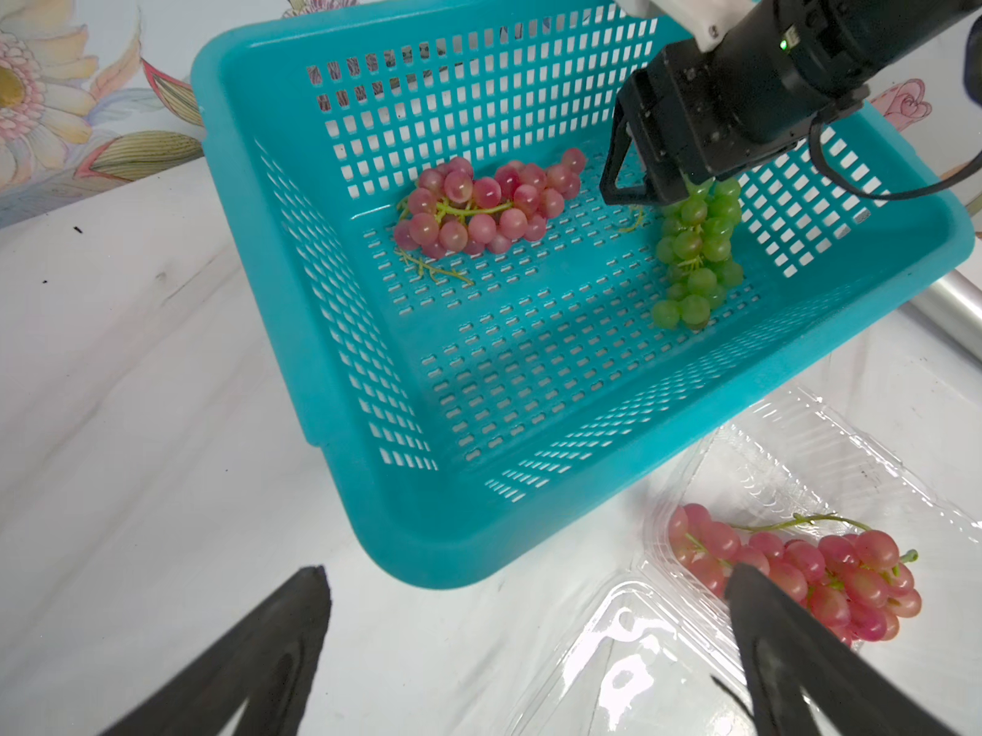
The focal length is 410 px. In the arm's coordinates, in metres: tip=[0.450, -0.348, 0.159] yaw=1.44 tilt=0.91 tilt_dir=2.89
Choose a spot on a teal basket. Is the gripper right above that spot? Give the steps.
Teal basket: at (430, 547)
Going straight down, the gripper lands at: (490, 573)
Error right in the image ≈ -0.027 m
Error up in the image ≈ 0.011 m
Image right, in the arm's axes = (cos(yaw), sin(yaw)) = (cos(1.44), sin(1.44)) = (0.130, 0.991)
Image up, in the arm's axes = (-sin(yaw), cos(yaw)) = (-0.991, 0.130)
Move = error right × image right + error up × image up = -0.027 × (0.130, 0.991) + 0.011 × (-0.991, 0.130) = (-0.014, -0.025) m
New position = tip + move = (0.450, -0.348) + (-0.014, -0.025) = (0.436, -0.373) m
Length of the move = √((-0.014)² + (-0.025)²) = 0.029 m
Lined up (within 0.02 m)? 0.029 ≥ 0.02, so no
